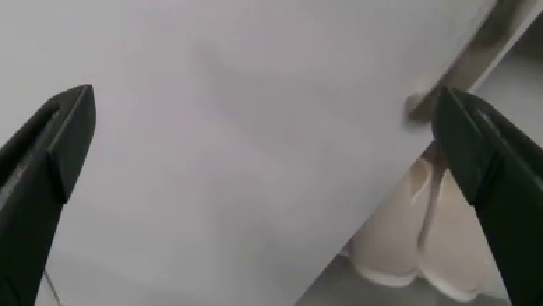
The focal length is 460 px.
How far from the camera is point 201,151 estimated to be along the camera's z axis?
233mm

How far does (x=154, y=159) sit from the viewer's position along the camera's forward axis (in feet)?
0.811

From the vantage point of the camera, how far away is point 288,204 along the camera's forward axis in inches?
10.25

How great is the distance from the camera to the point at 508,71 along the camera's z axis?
418 millimetres

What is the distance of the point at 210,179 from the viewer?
25.4 centimetres

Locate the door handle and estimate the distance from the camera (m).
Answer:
(504, 6), 0.159 m

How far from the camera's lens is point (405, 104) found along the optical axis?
0.194 metres

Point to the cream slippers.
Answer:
(420, 243)

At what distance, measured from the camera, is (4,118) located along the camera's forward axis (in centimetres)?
23.6

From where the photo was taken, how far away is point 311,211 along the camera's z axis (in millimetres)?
262
